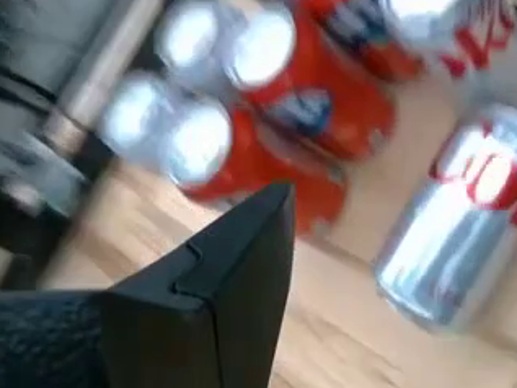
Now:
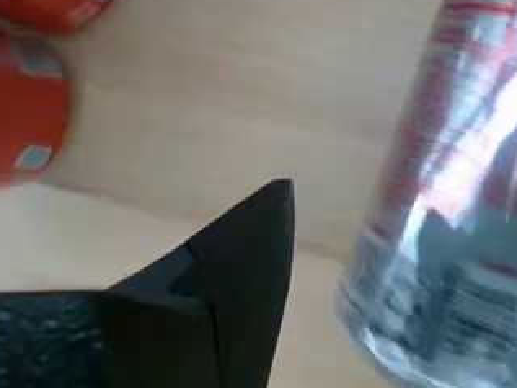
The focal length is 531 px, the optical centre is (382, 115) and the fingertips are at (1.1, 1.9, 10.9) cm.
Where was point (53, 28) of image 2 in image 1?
[347, 159]
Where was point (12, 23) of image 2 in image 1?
[333, 156]
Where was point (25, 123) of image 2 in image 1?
[320, 204]
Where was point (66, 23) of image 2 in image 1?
[353, 157]
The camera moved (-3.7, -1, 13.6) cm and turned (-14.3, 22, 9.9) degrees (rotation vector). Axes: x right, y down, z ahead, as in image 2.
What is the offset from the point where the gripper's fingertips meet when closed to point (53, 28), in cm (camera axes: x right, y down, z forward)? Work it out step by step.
Match in image 1: (347, 159)
Lens distortion: too large to triangulate
Estimated depth ~ 22.0 cm
Right of the camera ~ -13.8 cm
Down from the camera ~ -3.7 cm
From the fingertips = (right, down, depth) - fingertips = (-13.8, -3.7, 22.0) - (1.1, 1.9, 10.9) = (-14.9, -5.6, 11.1) cm
If I closed now, would that point be between the fingertips? no
